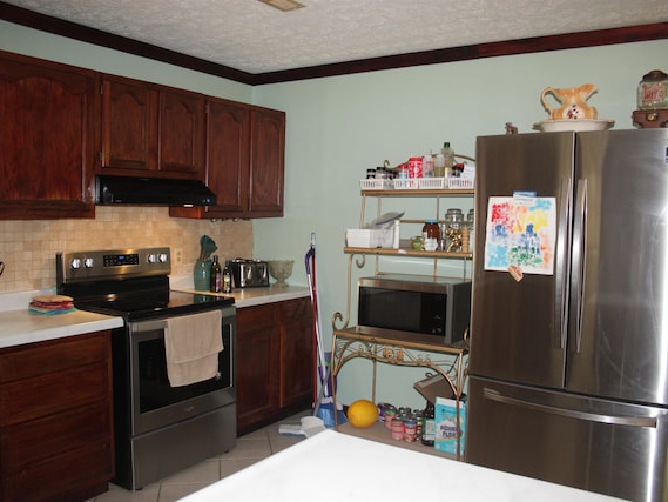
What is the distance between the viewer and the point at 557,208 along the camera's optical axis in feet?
8.77

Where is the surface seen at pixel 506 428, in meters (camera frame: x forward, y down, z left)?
(2.86, 0.84, -0.82)

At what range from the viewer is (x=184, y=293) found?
3.88 meters

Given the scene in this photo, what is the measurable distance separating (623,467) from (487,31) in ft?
7.58

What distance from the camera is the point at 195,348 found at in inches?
130

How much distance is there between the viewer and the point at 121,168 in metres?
3.34

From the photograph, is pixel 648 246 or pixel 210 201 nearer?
pixel 648 246

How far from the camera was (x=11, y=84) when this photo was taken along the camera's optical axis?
2828mm

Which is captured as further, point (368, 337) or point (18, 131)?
point (368, 337)

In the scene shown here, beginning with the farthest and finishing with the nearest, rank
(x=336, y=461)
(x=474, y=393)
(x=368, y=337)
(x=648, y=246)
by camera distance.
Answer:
1. (x=368, y=337)
2. (x=474, y=393)
3. (x=648, y=246)
4. (x=336, y=461)

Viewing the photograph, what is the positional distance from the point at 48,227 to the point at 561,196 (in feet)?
8.79

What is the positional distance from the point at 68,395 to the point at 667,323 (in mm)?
2680

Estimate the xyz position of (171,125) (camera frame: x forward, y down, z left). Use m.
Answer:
(3.60, -0.75, 0.97)

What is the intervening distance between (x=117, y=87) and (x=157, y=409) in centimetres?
174

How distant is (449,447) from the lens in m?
3.34

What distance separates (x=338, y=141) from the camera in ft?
14.0

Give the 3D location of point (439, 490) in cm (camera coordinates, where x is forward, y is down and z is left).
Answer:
(126, 50, -22)

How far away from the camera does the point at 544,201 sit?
2706 mm

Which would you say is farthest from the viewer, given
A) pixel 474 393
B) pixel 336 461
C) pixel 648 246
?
pixel 474 393

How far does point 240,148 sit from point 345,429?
6.44ft

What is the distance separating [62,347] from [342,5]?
6.89 feet

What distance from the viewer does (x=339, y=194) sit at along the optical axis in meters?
4.27
